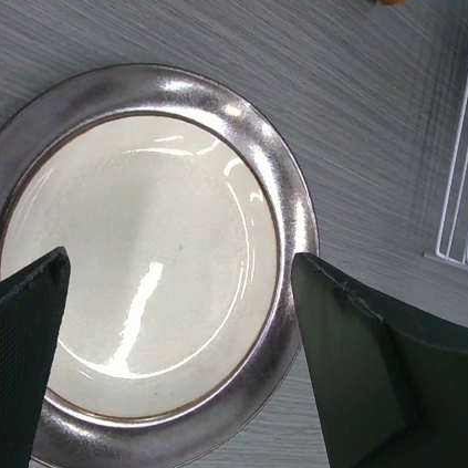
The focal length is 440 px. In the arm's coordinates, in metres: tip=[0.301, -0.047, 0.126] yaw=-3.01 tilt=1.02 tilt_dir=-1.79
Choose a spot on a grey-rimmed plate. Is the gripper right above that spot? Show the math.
Grey-rimmed plate: pixel (75, 438)
Spot straight below the gripper: (92, 247)
Error right in the picture ≈ -0.011 m
Error up in the picture ≈ -0.098 m
Picture right, in the arm's axes = (cos(yaw), sin(yaw)) = (cos(-3.01), sin(-3.01)) = (-0.991, -0.131)
Picture up, in the arm's axes = (-sin(yaw), cos(yaw)) = (0.131, -0.991)
Move = error right × picture right + error up × picture up = -0.011 × (-0.991, -0.131) + (-0.098) × (0.131, -0.991) = (-0.002, 0.099) m
New position = tip + move = (0.301, -0.047) + (-0.002, 0.099) = (0.299, 0.052) m
Length of the move = √((-0.002)² + 0.099²) = 0.099 m
Lined up (within 0.02 m)? 0.099 ≥ 0.02, so no
